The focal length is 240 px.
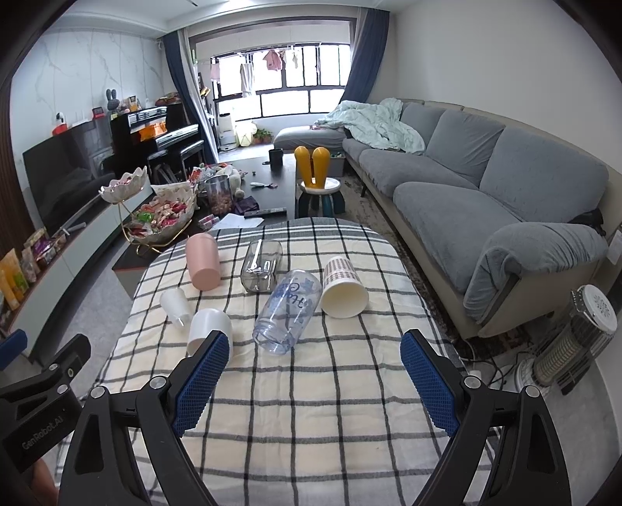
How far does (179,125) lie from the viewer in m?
2.58

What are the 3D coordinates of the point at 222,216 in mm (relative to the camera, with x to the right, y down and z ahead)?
(-350, -197, 853)

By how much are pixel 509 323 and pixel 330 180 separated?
51.91 inches

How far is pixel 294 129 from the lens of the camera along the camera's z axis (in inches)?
97.61

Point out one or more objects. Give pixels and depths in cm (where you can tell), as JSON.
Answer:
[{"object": "checked tablecloth", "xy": [311, 409], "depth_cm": 26.6}, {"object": "patterned paper cup", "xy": [343, 288], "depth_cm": 34.6}, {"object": "pink cup", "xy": [202, 262], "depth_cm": 41.2}, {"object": "clear printed plastic cup", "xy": [288, 311]}, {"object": "grey sofa", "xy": [486, 187], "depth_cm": 106.4}, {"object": "white cup", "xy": [208, 329]}]

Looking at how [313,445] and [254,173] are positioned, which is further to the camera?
[254,173]

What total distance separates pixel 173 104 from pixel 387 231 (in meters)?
3.23

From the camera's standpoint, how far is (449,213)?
0.81 metres

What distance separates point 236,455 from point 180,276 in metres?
0.38

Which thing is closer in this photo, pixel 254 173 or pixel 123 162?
pixel 254 173

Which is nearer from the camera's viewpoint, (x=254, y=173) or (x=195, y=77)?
(x=254, y=173)

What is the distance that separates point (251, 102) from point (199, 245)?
15.233 ft

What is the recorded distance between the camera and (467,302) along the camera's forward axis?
1.934ft

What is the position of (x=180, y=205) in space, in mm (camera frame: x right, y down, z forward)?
(-477, -221, 739)

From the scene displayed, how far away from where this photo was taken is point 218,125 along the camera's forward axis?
3818 millimetres

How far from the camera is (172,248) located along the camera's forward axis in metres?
0.56

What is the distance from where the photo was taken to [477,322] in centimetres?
58.2

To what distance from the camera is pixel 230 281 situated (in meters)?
0.46
